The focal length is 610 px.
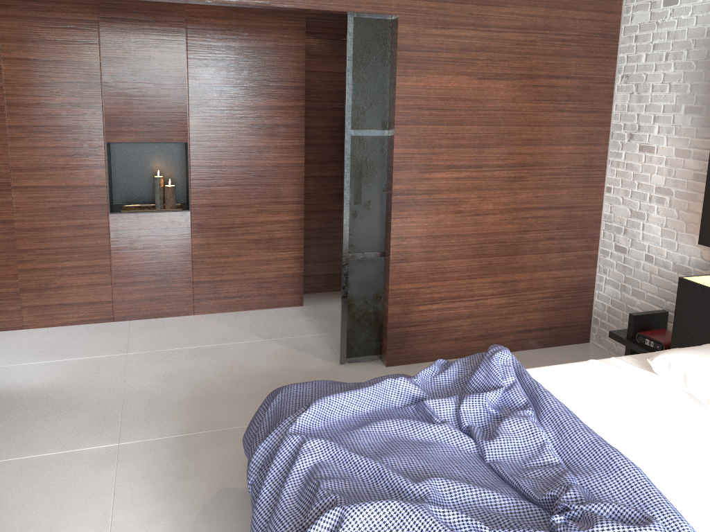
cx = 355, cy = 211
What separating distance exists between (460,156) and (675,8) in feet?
4.78

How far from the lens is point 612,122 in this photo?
398cm

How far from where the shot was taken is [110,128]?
4.20 metres

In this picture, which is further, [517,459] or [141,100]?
[141,100]

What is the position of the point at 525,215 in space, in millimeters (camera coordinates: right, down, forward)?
(1092, 24, 3912)

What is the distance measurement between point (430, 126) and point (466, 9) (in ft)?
2.30

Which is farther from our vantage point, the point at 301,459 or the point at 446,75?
the point at 446,75

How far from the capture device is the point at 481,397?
2.16 metres

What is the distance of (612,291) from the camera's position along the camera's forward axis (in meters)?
4.03

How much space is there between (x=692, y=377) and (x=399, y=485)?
4.86 ft

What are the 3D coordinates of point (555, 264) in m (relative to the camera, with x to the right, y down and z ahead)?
(1.33, 0.35, 4.05)

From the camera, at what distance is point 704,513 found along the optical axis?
183cm

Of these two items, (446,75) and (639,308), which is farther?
(639,308)

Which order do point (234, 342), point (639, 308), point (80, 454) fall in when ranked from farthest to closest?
1. point (234, 342)
2. point (639, 308)
3. point (80, 454)

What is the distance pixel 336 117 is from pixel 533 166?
176 cm

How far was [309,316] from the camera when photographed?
465cm

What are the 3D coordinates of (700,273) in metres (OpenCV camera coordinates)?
(1.90, 0.34, 3.37)

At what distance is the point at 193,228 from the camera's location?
4.49 metres

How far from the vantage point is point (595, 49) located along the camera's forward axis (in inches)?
152

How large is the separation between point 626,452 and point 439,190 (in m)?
1.88

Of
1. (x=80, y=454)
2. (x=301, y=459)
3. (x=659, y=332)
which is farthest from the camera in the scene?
(x=659, y=332)

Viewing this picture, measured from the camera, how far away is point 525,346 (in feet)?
13.4

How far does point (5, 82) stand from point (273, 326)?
240 cm
